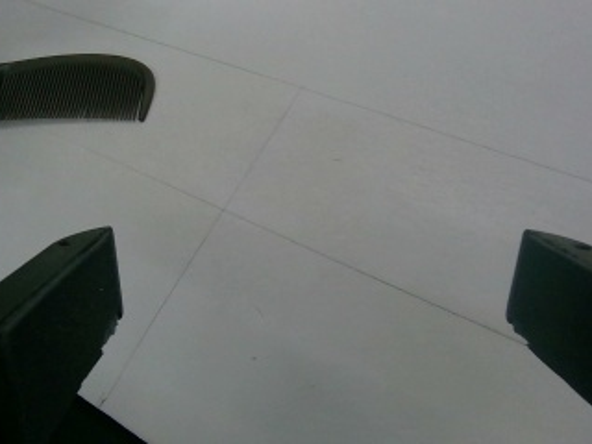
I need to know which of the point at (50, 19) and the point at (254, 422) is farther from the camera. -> the point at (50, 19)
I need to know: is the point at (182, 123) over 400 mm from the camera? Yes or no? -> no
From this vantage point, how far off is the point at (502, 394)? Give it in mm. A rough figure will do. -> approx. 170 mm
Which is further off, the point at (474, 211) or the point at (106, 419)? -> the point at (474, 211)
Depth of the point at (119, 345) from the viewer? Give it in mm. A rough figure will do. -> approx. 184 mm
